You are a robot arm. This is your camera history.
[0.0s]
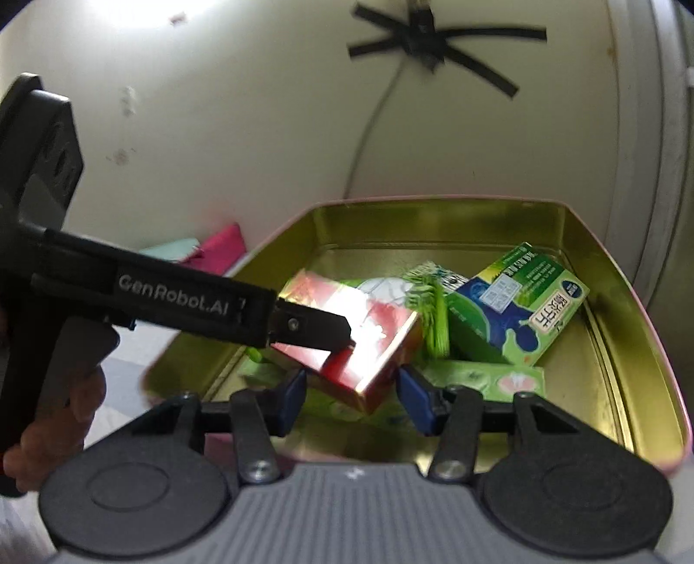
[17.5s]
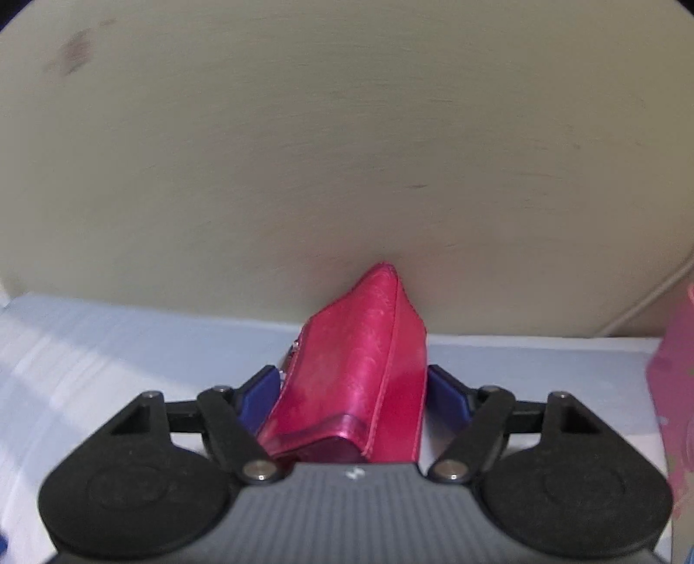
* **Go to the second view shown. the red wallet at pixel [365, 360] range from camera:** 9.2 cm
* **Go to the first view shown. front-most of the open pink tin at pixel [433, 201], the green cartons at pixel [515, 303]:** the green cartons
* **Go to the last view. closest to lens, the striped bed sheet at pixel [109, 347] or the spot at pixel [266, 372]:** the spot at pixel [266, 372]
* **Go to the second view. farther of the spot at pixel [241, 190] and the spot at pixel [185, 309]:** the spot at pixel [185, 309]
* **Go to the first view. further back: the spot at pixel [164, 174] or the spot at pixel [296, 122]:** the spot at pixel [164, 174]
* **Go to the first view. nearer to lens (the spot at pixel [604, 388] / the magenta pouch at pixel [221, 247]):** the spot at pixel [604, 388]
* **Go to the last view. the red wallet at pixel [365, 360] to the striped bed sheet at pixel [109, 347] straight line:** 20.4 cm
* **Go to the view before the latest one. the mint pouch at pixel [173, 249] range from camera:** 45.9 cm
